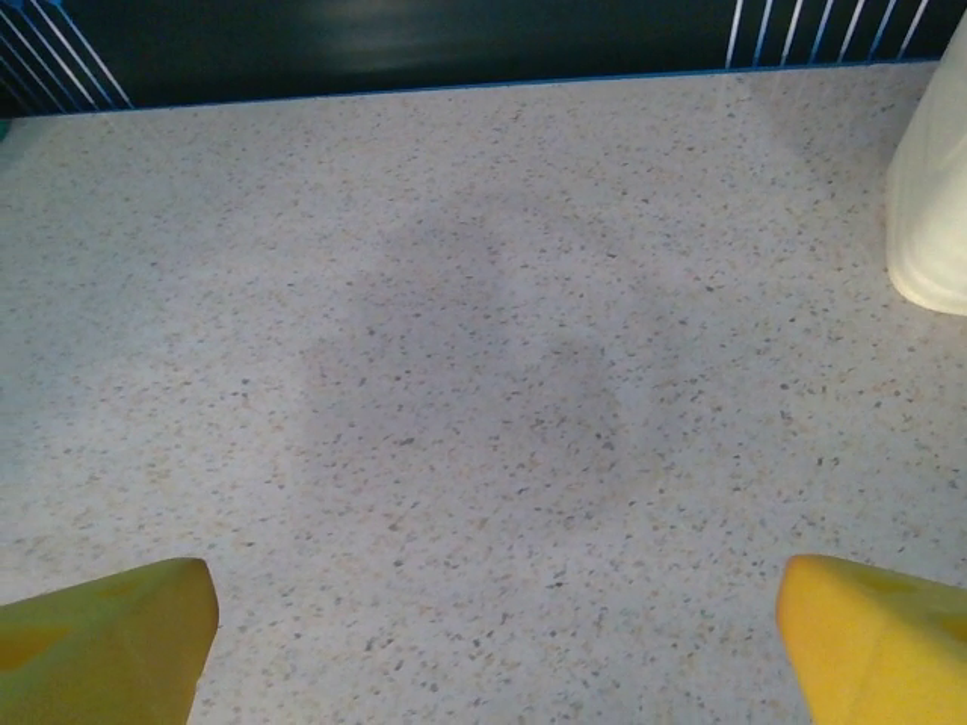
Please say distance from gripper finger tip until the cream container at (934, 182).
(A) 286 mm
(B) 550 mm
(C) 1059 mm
A
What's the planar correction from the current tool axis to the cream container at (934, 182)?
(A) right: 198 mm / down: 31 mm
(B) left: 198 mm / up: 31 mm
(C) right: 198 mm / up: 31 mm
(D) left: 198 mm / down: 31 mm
C
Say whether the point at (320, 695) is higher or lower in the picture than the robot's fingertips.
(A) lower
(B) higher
A
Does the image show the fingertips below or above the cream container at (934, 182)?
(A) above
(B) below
B
